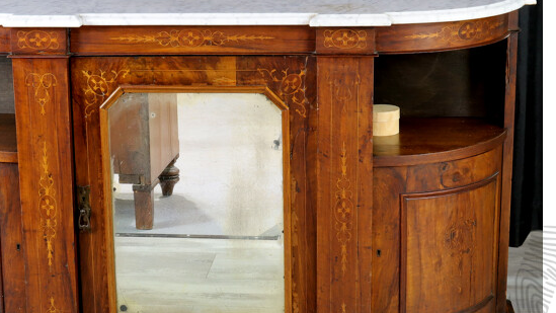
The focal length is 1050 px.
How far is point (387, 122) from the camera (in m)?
2.82
